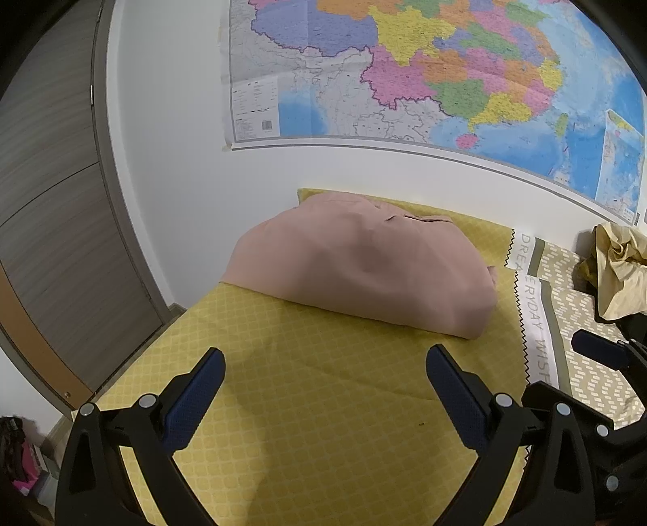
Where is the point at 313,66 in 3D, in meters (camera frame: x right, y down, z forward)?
(-0.019, -0.385, 0.335)

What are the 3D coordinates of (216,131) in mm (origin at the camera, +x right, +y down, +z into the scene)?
(-268, -363, 503)

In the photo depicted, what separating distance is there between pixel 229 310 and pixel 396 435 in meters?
0.220

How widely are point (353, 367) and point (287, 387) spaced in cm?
6.1

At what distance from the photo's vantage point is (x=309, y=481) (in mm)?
130

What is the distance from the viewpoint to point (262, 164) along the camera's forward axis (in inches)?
20.19

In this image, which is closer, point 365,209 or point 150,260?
point 365,209

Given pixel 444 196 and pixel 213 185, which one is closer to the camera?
pixel 444 196

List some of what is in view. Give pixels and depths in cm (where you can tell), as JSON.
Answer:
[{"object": "pink garment", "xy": [364, 263], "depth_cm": 28.1}, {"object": "yellow bedspread", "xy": [324, 405], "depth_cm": 18.3}, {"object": "door", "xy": [49, 202]}, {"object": "large coloured map", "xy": [445, 73]}, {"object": "white wall", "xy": [182, 162], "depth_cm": 61.0}, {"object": "crumpled yellow cloth", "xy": [619, 271]}]

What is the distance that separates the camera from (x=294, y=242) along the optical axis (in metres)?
0.317

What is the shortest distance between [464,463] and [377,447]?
0.073 meters

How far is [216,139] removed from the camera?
0.518 metres

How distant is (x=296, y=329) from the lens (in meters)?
0.252

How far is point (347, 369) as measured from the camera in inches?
8.34

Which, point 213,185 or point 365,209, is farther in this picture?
point 213,185

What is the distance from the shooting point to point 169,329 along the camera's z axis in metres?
0.244

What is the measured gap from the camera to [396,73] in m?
0.295

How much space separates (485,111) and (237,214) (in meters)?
0.621
